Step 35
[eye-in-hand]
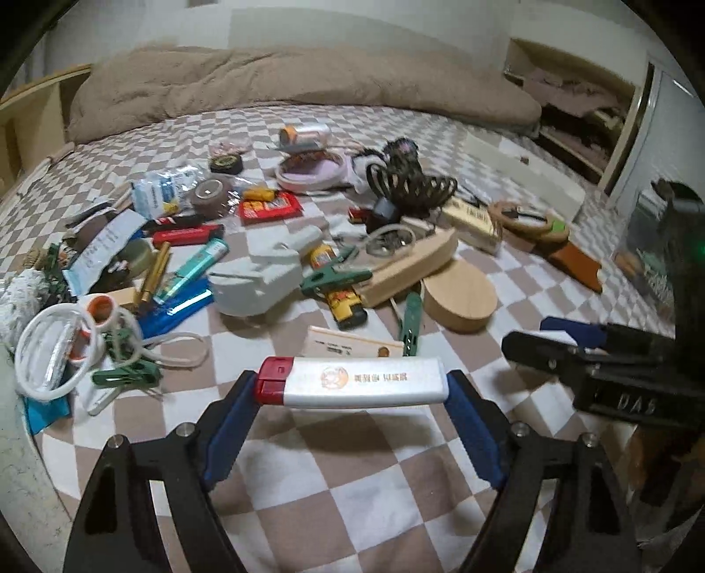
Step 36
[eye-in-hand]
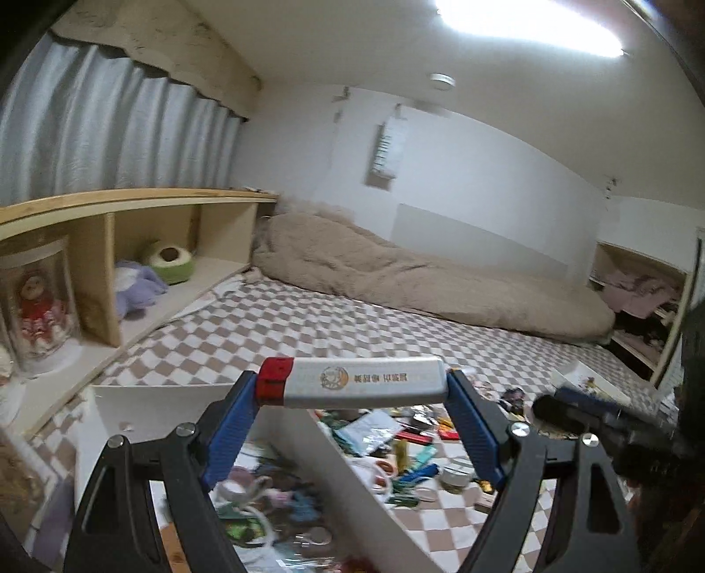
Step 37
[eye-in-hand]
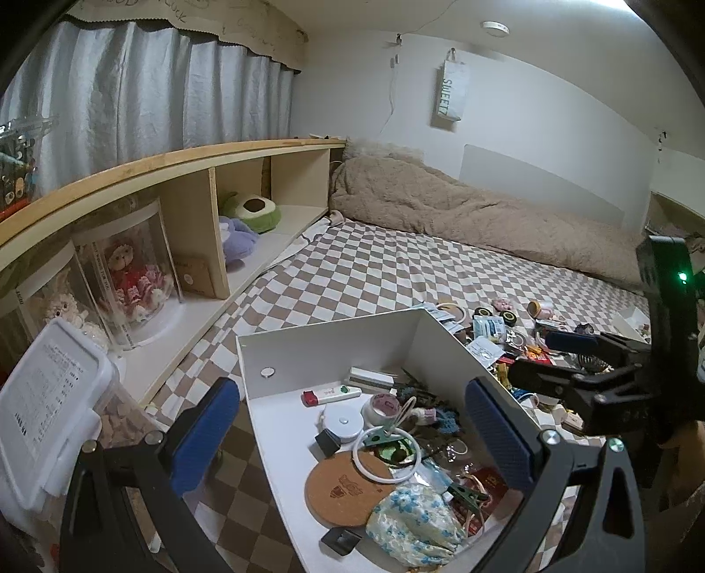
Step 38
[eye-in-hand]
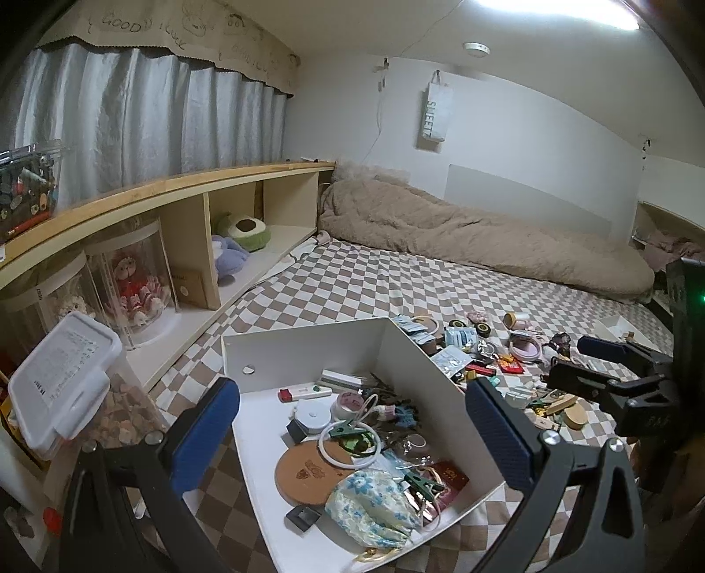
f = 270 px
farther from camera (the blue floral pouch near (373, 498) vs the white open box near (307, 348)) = white open box
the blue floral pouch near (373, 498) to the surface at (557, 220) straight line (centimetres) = 162.0
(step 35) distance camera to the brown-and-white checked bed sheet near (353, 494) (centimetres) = 11.1
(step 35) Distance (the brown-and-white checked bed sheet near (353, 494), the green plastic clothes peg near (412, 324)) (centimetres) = 10.6
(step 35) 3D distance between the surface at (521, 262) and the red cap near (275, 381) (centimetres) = 29.0
